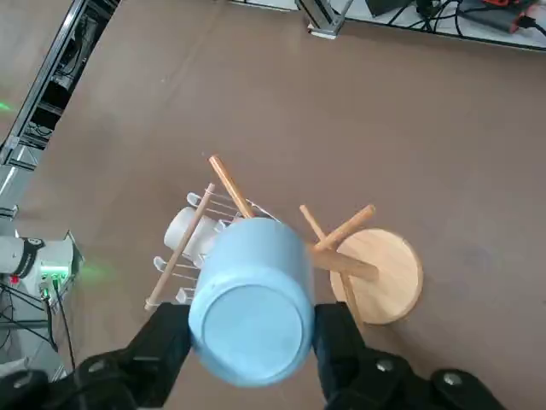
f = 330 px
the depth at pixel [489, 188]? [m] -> It's 0.476 meters away.
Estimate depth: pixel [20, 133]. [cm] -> I'd say 211.8 centimeters.
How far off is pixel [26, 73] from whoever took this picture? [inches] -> Roughly 85.6 inches.
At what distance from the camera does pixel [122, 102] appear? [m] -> Its depth is about 1.213 meters.
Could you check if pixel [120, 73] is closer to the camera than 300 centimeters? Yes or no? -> yes
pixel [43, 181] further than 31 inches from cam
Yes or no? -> yes
